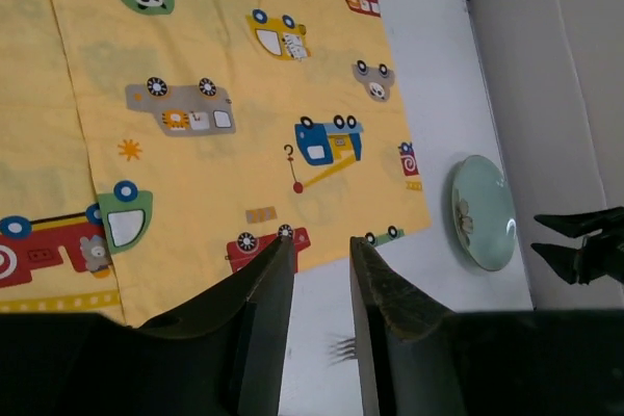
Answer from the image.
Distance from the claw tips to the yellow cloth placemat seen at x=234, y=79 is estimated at 13.0 inches.
